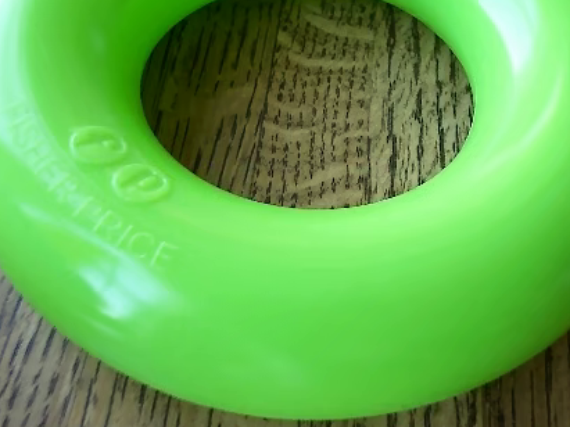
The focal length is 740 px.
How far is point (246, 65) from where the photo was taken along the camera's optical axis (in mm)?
117

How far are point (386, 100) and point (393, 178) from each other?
0.015 m

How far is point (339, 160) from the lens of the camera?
10.7 centimetres

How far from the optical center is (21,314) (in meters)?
0.097

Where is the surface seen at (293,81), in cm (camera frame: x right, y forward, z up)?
(0.1, 11.5, 2.1)

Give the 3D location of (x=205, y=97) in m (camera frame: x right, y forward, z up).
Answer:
(-0.012, 0.113, 0.018)

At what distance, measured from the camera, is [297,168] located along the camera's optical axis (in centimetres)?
10.6

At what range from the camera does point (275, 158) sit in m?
0.107

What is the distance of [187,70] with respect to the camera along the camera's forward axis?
11.6 cm

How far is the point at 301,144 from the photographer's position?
0.108 meters

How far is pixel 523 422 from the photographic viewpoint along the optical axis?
0.083 metres

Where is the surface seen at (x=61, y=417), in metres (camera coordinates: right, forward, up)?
(-0.027, 0.090, -0.024)

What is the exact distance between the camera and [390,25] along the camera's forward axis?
120 millimetres
